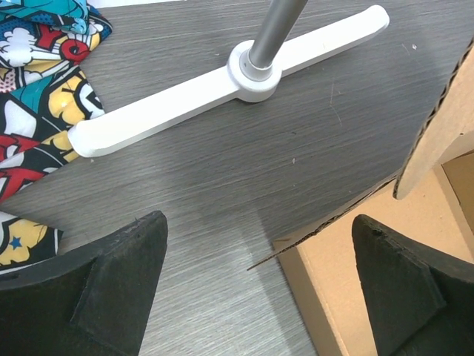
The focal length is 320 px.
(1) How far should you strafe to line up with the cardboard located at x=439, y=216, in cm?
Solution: 22.4 cm to the right
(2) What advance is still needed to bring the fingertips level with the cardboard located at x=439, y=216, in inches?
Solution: approximately 5.5 in
